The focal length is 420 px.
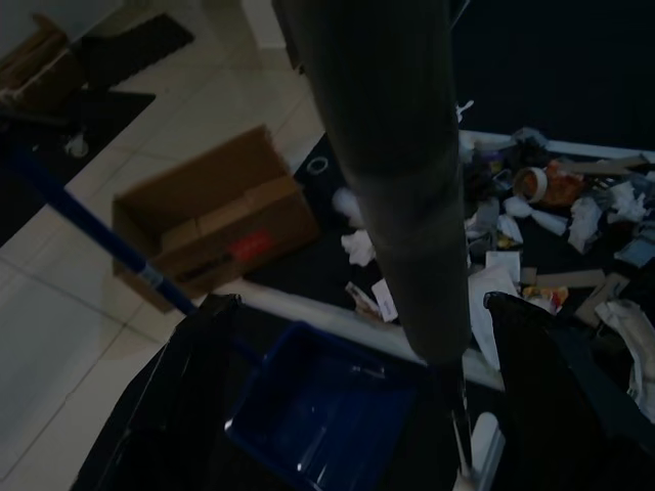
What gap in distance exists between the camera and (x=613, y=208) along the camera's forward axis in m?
0.890

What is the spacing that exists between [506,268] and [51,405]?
1125 mm

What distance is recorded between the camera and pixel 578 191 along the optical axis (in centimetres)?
93.6

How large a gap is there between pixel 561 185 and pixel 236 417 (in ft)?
2.770

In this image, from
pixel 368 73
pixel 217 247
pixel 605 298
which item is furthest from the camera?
pixel 217 247

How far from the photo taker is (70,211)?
1.394 feet

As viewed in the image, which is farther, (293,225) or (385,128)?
(293,225)

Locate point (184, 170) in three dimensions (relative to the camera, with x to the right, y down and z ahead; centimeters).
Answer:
(-39.2, -20.2, 117.3)

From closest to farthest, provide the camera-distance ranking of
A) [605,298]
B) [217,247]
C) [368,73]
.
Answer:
[368,73], [605,298], [217,247]

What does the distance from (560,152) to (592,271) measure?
1.157 ft

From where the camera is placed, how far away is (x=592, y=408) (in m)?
0.069

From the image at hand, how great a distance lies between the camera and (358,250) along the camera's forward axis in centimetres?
101.9

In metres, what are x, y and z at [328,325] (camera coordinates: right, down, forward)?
(0.006, 0.190, 0.961)

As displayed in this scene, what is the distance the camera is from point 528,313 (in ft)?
0.307

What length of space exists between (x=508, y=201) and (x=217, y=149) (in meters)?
0.765

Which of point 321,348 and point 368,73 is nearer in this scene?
point 368,73

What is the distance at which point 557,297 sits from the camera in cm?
80.9

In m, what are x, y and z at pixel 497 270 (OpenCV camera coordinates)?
(0.364, 0.059, 0.885)

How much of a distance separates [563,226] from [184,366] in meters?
1.014

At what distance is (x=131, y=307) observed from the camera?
3.879 feet

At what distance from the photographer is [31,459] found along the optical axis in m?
0.966

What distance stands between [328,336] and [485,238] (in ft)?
1.360

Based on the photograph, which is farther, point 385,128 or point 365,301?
point 365,301
